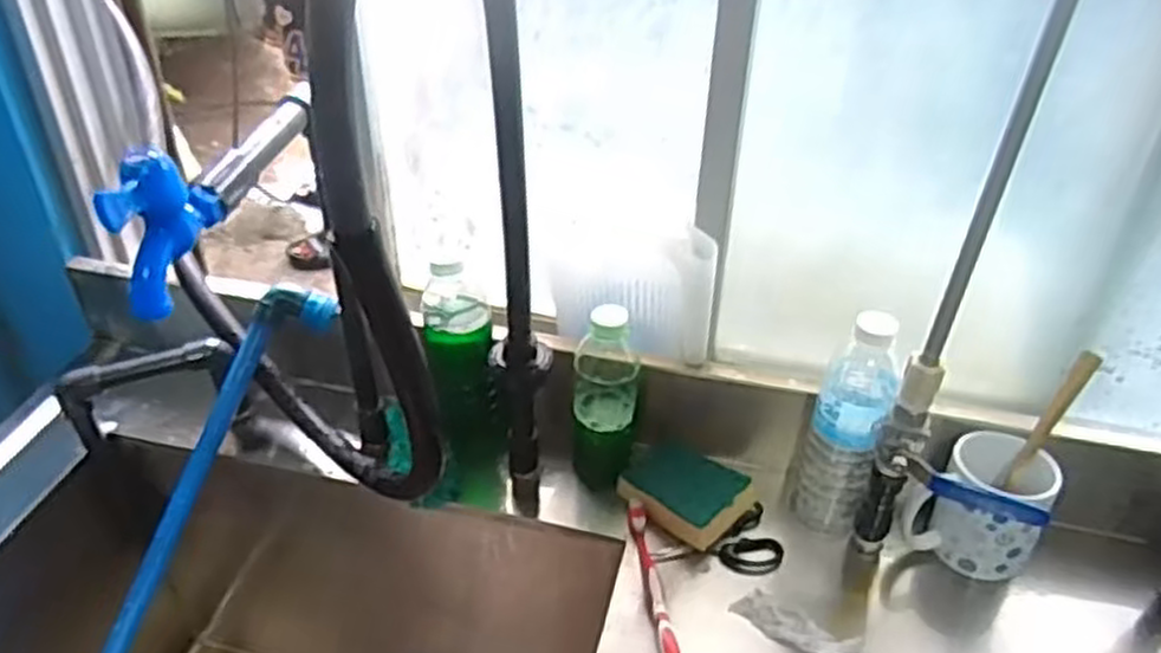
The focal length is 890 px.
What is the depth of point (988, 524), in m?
0.69
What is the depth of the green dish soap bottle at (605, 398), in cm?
77.9
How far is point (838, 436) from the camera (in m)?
0.71
